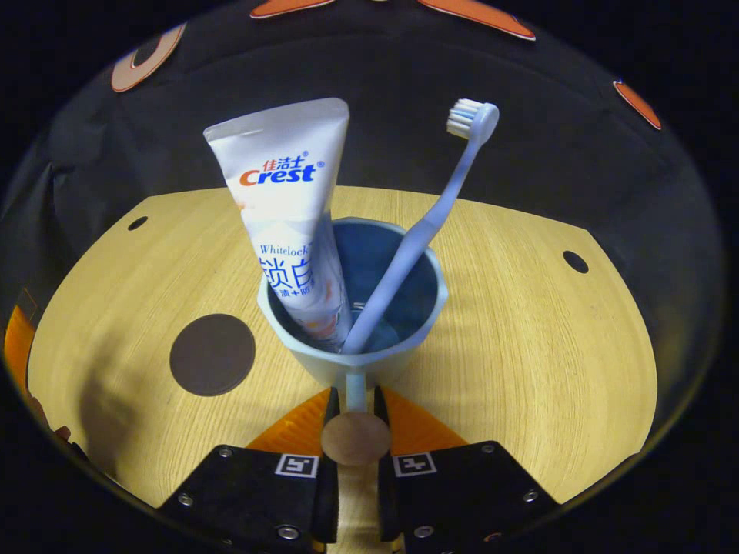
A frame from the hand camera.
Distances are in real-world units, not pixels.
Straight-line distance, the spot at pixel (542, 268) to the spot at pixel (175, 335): 40.7 centimetres.
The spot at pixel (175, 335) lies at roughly 16.8 centimetres from the camera.
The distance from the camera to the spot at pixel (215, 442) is 11.1 centimetres.
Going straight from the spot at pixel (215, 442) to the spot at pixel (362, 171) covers 40.3 centimetres.
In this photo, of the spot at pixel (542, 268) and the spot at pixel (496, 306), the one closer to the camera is the spot at pixel (496, 306).
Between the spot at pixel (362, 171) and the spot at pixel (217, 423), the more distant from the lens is the spot at pixel (362, 171).
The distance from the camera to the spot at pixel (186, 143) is 27.7 centimetres.
